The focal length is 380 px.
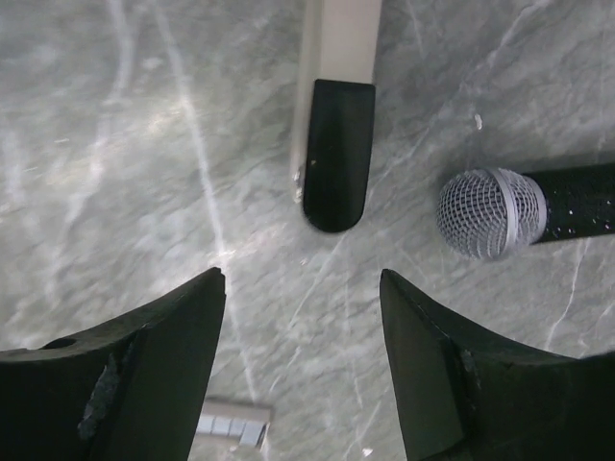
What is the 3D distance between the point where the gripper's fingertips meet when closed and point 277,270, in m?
0.090

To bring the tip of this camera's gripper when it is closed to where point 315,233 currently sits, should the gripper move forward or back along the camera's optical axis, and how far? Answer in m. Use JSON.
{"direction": "forward", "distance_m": 0.080}

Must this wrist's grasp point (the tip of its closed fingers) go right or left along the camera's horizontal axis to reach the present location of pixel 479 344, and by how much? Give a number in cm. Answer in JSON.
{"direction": "right", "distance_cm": 3.8}

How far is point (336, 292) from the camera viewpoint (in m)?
0.245

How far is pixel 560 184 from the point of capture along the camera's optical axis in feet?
0.616

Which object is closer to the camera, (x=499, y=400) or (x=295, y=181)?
(x=499, y=400)

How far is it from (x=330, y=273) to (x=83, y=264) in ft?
0.497

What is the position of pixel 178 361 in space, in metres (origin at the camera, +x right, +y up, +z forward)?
(-0.036, -0.035, 0.099)

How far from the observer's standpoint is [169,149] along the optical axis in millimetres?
205

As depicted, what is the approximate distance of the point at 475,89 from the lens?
202 mm

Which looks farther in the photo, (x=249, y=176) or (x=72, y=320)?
(x=72, y=320)

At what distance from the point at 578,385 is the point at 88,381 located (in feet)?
0.226

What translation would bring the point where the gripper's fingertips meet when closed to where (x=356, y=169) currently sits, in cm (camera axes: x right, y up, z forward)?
(2.3, 4.3, 0.9)

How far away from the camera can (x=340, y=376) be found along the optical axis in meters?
0.272

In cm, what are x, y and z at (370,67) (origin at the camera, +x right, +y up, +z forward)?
(2.2, 6.4, 15.1)

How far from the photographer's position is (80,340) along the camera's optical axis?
7.7cm

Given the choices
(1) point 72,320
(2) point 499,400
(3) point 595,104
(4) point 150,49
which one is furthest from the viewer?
(1) point 72,320

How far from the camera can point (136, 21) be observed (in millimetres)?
182

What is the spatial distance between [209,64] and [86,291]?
0.159 meters

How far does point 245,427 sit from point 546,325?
229mm

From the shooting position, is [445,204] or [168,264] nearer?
[445,204]

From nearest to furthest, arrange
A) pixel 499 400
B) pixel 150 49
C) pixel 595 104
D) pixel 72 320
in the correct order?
pixel 499 400 → pixel 150 49 → pixel 595 104 → pixel 72 320

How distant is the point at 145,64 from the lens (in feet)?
0.620

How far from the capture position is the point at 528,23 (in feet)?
0.627

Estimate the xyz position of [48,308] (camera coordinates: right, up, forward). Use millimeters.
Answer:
(-170, -51, 239)

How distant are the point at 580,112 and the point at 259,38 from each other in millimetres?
181

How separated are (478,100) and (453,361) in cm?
17.7
